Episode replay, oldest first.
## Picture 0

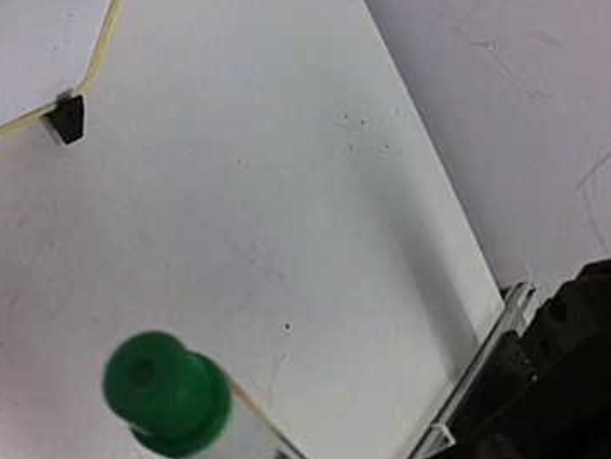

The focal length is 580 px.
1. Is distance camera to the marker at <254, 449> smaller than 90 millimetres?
Yes
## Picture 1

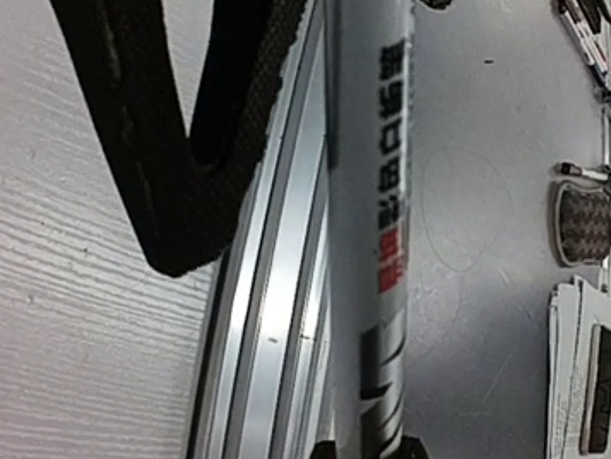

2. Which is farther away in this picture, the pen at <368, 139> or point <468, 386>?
point <468, 386>
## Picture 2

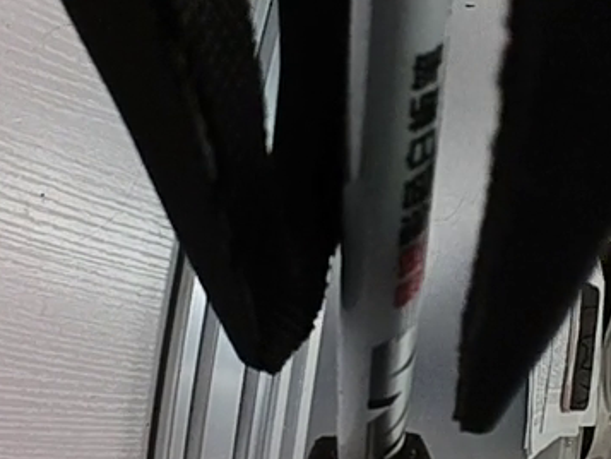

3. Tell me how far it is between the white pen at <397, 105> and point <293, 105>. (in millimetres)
18
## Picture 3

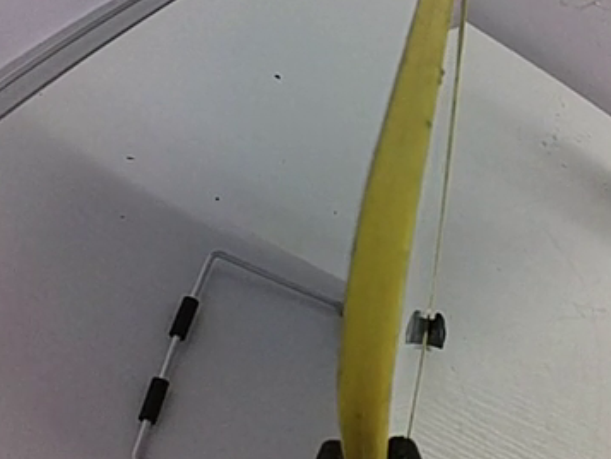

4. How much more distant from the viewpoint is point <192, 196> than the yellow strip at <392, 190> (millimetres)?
354
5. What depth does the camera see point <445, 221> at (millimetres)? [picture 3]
482
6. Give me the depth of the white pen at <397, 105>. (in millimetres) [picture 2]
54
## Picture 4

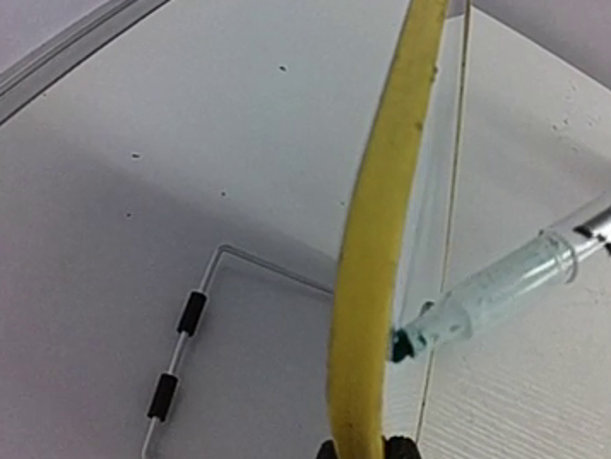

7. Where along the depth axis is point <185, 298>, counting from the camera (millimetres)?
370
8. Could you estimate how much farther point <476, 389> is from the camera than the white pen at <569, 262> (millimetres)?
299
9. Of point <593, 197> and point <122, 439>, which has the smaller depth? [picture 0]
point <122, 439>
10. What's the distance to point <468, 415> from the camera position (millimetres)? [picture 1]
428
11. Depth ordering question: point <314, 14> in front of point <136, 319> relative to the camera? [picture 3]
No
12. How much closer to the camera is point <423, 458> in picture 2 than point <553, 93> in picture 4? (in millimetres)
540
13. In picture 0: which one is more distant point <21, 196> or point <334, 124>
point <334, 124>
